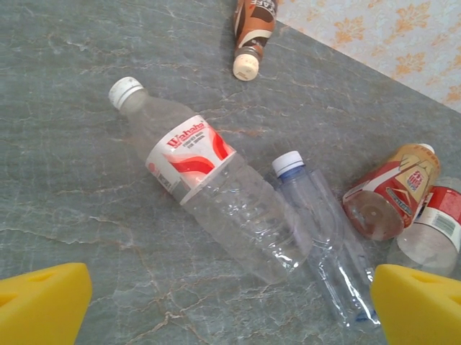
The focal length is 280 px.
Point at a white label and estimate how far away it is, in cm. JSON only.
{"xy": [188, 156], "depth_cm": 22.7}
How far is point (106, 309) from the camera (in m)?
0.214
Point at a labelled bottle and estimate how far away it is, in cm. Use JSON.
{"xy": [202, 172], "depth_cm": 22.8}
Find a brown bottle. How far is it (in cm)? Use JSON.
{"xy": [255, 14], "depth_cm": 36.8}
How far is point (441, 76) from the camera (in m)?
0.540
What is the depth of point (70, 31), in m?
0.304
